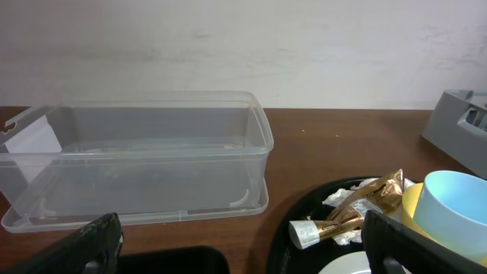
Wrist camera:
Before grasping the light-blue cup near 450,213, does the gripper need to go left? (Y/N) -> N
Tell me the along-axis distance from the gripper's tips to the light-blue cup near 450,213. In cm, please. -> 9.8
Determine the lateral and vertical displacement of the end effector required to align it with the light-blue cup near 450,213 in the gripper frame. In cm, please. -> right by 18.7 and down by 8.6
